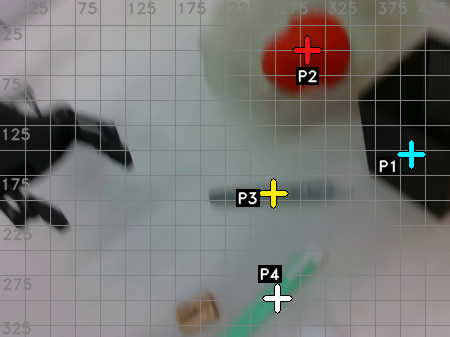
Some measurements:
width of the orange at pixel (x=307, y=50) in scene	8.5 centimetres
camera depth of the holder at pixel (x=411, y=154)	28.9 centimetres
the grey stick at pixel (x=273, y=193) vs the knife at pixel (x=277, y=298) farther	The grey stick
